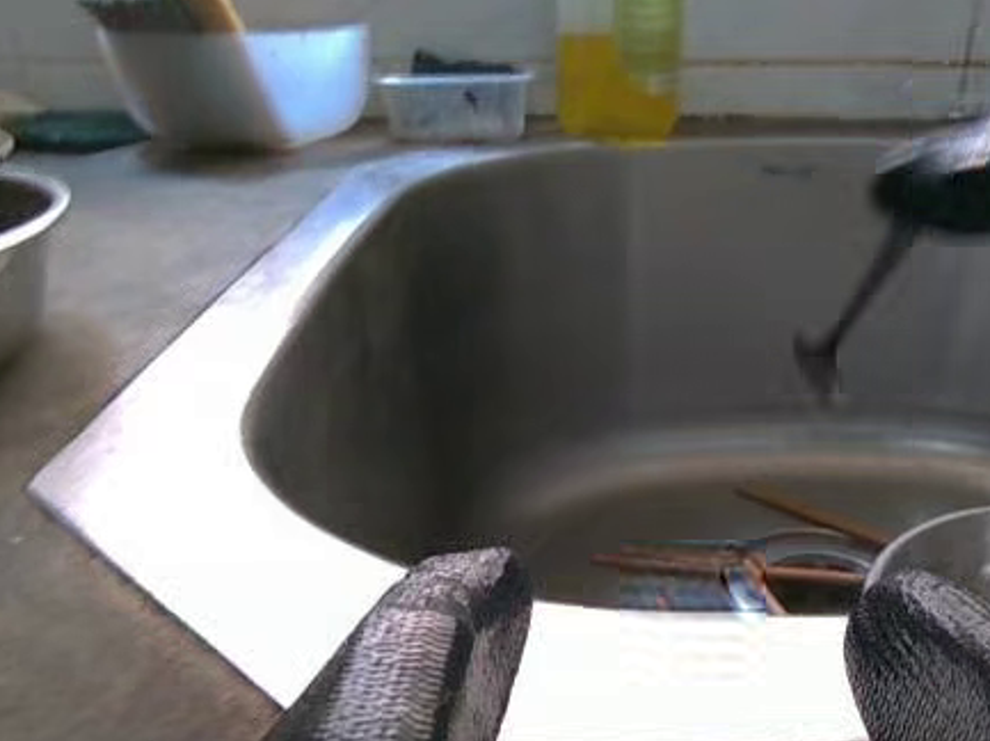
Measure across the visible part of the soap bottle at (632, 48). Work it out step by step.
Physical size ~ 6.5 cm
Opposite edges: (559, 48), (680, 48)
Apparent size = 680 - 559 = 121 px
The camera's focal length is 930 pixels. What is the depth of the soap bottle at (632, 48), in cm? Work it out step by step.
Depth = focal length * physical size / apparent size = 930 * 6.5 / 121 = 50.0 cm
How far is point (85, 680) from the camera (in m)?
0.124
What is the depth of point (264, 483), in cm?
17.5
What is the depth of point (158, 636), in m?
0.132
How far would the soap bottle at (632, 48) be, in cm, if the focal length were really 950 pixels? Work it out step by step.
Depth = focal length * physical size / apparent size = 950 * 6.5 / 121 = 51.0 cm
